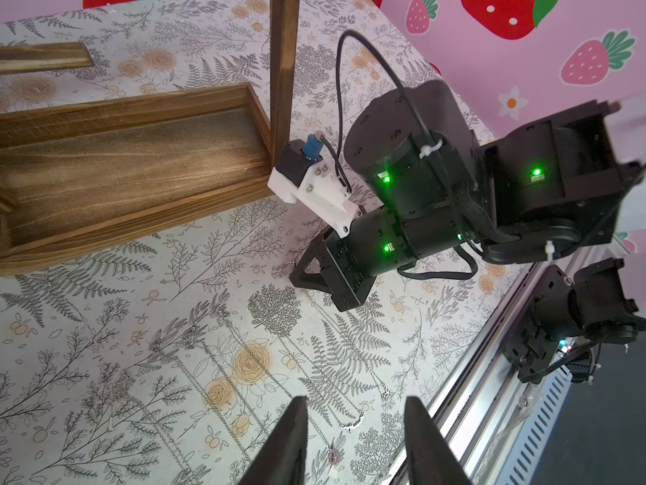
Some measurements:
### Determine how far the end effector tips are from the metal rail at (479,377). (Unit: centimeters) Return JSON.
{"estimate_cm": 34}

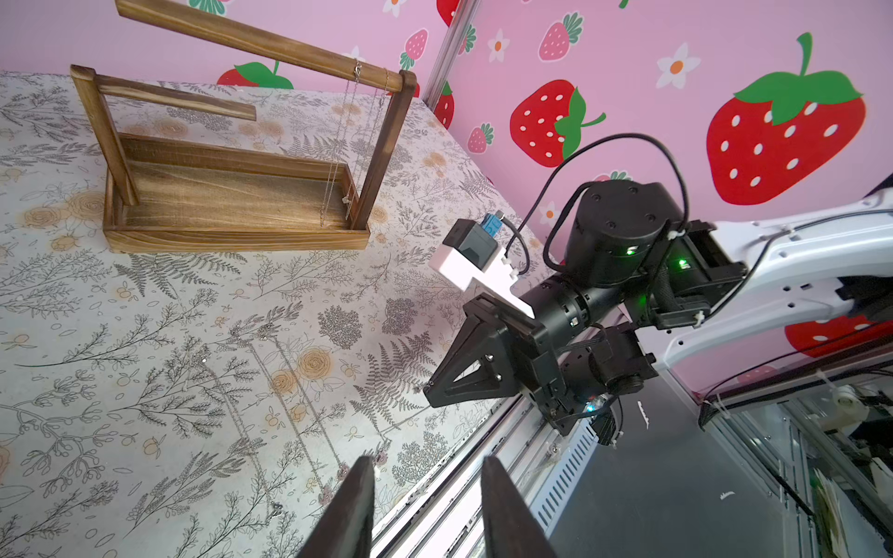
### Determine how far the end effector tips are from the top bar at (261,40). (Unit: centimeters) Return JSON.
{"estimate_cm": 33}

